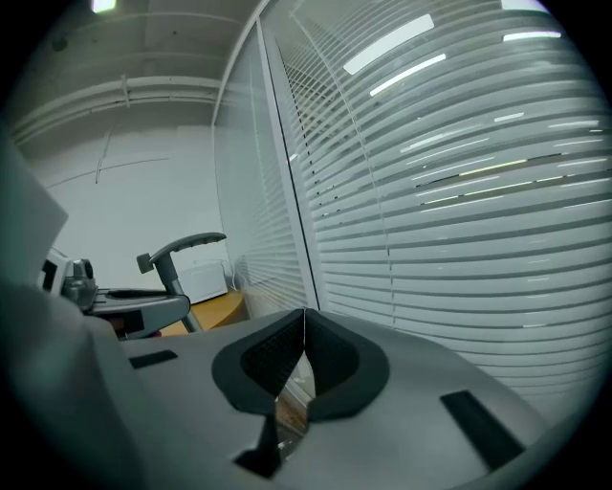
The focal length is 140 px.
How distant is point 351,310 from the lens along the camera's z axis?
0.24m

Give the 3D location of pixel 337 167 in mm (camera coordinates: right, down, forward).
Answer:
(46, -119, 214)

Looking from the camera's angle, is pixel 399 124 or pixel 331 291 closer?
pixel 399 124

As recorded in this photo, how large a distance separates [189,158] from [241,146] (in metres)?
1.05

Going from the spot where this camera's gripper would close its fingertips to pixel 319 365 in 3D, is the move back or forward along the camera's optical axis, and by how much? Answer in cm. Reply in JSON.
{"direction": "back", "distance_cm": 2.7}

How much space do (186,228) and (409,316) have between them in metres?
1.48

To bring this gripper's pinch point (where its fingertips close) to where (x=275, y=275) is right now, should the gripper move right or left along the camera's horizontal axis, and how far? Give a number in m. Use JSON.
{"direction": "left", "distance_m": 0.102}

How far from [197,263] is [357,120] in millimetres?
1381

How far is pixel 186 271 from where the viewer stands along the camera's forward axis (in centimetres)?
75.1

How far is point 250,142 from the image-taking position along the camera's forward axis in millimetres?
461

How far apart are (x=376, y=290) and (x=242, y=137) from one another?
0.73m

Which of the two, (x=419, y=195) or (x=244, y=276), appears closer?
(x=419, y=195)

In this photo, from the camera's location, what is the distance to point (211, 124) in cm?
112.9

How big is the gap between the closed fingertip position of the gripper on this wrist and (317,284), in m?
0.19

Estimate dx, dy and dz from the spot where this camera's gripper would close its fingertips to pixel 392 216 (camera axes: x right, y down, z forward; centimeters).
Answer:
(11.4, -8.6, 6.0)

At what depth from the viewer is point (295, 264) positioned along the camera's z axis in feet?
1.18

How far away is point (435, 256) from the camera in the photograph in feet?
0.44

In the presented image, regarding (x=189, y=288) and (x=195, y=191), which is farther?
(x=195, y=191)

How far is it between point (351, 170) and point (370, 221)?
8.0cm

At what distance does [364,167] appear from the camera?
7.08 inches

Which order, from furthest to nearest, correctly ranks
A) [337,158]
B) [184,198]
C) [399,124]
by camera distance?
[184,198]
[337,158]
[399,124]

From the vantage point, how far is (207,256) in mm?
1087

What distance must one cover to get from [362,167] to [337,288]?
0.681 ft

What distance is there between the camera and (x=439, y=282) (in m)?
0.13

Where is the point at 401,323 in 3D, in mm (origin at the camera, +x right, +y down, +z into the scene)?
(135, 118, 172)

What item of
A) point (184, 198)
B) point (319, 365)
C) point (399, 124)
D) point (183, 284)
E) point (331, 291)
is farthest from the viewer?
point (184, 198)

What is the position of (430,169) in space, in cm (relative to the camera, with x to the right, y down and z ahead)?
(13.4, -7.9, 12.0)
